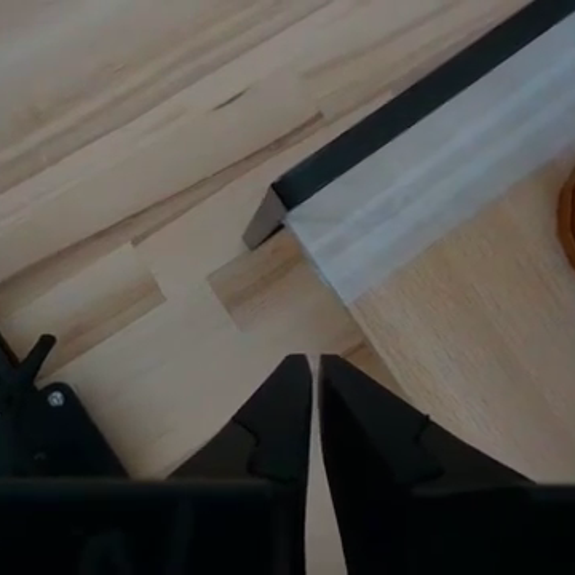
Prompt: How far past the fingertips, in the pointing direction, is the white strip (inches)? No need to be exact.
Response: 5 inches

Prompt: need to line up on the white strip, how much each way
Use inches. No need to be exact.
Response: right by 3 inches; up by 2 inches

